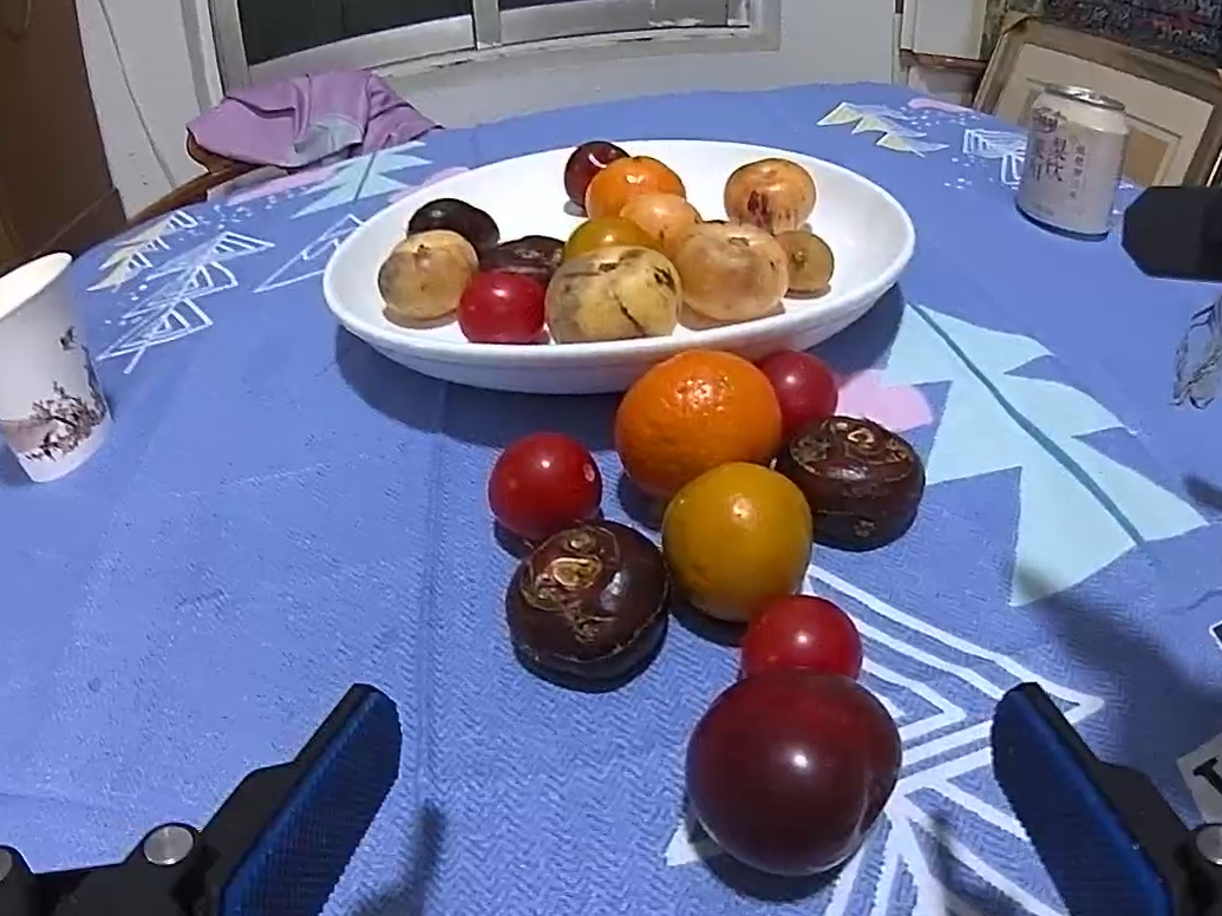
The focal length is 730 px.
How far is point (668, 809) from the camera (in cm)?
14.4
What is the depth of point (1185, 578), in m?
0.18
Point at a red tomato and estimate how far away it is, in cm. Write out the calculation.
Location: (543, 483)
Opposite edges: (490, 508), (593, 460)
Size in pixels = √((593 - 490)² + (508 - 460)²) = 114 px
Real size ≈ 3.1 cm
Distance from the camera = focal length · real size / size in pixels = 730 · 3.1 / 114 = 19.9 cm
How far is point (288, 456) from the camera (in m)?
0.23
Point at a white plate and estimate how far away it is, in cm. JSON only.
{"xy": [866, 227], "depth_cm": 31.9}
